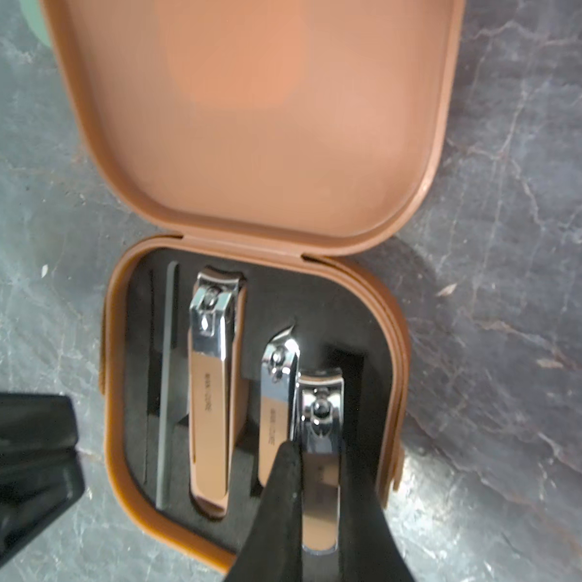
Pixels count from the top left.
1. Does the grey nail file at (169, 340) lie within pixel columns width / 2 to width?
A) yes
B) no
B)
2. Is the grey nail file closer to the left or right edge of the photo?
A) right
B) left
B)
